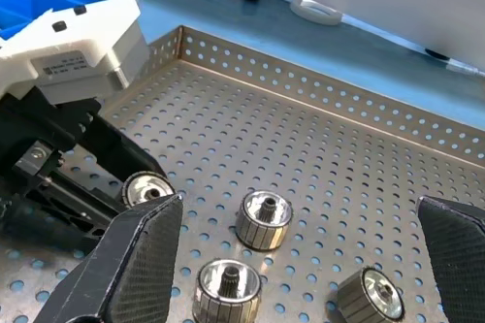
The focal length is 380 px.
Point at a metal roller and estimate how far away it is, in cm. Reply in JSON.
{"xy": [265, 213], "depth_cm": 24.7}
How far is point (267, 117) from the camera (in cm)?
39.0
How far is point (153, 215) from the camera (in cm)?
8.4
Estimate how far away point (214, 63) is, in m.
0.433
